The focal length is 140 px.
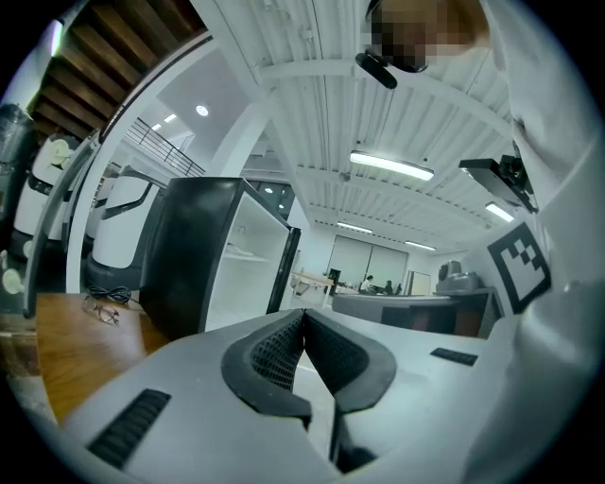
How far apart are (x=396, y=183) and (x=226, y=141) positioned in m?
3.31

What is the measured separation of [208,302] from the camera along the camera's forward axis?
13.61 inches

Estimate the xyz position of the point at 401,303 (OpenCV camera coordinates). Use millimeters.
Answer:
(80, 52, 99)

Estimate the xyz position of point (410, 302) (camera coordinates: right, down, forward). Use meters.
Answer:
(0.088, 0.051, 0.097)

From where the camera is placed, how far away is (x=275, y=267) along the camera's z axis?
0.76 meters

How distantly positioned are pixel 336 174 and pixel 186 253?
331.3 centimetres

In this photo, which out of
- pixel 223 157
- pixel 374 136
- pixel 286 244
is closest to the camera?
pixel 286 244

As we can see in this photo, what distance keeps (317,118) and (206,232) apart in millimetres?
2434

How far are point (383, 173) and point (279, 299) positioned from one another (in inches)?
122.94

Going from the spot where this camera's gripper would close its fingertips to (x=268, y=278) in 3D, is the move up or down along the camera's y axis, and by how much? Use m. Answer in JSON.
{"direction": "down", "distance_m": 0.152}

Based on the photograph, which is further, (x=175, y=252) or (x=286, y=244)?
(x=286, y=244)

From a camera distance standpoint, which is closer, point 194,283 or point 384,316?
point 384,316

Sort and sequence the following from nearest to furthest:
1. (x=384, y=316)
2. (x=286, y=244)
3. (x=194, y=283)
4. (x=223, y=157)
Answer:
(x=384, y=316) → (x=194, y=283) → (x=286, y=244) → (x=223, y=157)

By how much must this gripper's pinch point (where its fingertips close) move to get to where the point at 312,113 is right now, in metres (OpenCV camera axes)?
(0.112, -1.999, 1.640)

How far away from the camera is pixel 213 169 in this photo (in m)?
1.28

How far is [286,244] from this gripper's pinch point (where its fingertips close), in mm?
672

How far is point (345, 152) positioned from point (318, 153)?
22.01 inches

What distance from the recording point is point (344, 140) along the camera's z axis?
6.941 ft

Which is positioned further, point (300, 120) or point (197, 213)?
point (300, 120)

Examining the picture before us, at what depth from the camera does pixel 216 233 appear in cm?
35.5

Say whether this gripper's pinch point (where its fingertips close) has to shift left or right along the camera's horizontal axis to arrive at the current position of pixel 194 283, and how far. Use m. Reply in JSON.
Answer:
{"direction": "left", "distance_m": 0.329}

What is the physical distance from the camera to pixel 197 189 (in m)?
0.40

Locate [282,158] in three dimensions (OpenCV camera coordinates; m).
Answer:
(-0.454, -1.677, 2.635)

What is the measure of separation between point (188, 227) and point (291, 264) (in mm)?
525

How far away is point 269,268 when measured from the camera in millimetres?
755

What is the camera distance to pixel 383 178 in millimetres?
2754

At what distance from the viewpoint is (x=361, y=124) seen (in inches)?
66.81
